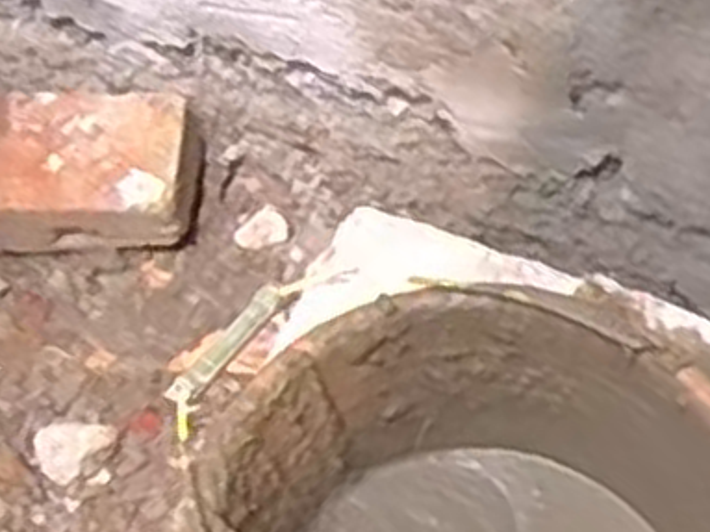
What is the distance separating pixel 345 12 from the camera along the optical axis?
0.90 metres

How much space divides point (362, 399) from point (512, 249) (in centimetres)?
26.9

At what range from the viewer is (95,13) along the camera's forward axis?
988 mm

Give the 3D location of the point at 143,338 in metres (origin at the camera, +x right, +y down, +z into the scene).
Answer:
(-0.147, 0.051, 0.933)

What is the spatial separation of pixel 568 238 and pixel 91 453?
357 mm

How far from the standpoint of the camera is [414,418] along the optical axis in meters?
0.75

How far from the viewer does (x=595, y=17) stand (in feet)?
2.69

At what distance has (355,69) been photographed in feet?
3.07

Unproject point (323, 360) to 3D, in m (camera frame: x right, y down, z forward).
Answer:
(-0.016, 0.050, 0.700)

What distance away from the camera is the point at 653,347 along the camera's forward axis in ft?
2.16

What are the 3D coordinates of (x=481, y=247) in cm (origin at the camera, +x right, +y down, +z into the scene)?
(8.8, -1.2, 93.8)

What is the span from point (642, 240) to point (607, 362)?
24.8cm

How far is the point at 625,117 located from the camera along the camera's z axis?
868 mm

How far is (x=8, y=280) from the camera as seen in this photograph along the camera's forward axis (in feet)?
3.17

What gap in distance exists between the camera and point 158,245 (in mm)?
959
